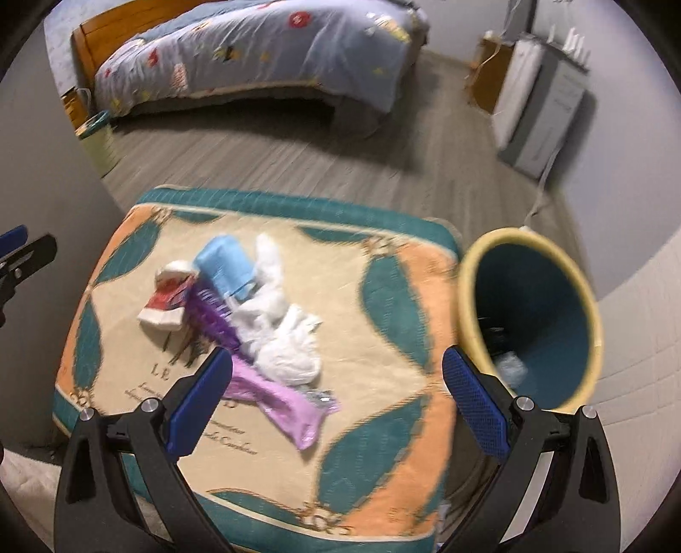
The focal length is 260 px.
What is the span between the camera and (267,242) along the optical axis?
0.303 meters

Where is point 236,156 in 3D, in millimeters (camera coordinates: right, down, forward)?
(-344, -420, 782)

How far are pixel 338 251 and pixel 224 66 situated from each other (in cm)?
96.4

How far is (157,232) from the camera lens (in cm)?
31.5

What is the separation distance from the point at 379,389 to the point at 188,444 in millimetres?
190

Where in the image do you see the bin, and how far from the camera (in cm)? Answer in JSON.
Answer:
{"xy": [532, 315], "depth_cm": 35.8}

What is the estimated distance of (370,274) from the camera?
28.3 cm

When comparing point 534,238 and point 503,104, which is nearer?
point 534,238

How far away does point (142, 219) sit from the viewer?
320 mm

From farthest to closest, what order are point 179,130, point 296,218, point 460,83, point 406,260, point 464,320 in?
point 460,83 > point 179,130 > point 296,218 > point 406,260 > point 464,320

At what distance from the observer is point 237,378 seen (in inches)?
8.44

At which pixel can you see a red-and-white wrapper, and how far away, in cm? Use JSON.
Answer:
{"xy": [164, 304], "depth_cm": 23.8}

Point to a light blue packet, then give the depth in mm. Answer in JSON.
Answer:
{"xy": [228, 264], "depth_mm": 270}

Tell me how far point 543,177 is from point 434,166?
22.28 inches

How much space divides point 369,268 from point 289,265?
0.295ft

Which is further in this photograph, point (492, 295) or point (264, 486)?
point (492, 295)

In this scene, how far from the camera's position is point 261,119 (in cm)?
91.7

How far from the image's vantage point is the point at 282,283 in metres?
0.284

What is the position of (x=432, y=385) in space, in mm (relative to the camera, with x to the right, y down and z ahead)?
(90, 101, 222)

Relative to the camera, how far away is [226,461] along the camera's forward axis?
0.187 meters
